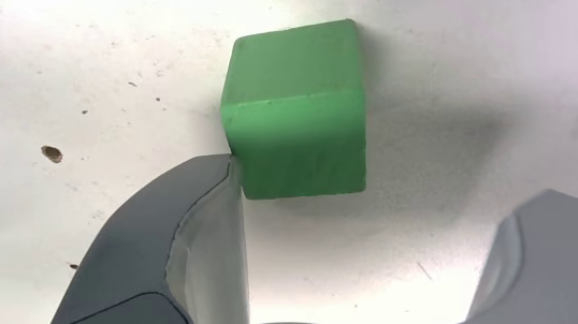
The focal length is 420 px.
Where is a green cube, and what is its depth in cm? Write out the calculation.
Pixel: (293, 116)
Edges: (222, 117), (363, 104)
Apparent size = sqrt((363 - 222)**2 + (117 - 104)**2) = 142 px
Real size ~ 3.7 cm
Distance = focal length * real size / apparent size = 420 * 3.7 / 142 = 10.9 cm
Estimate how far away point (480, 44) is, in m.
0.13
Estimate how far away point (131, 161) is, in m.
0.19
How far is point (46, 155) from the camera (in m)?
0.20
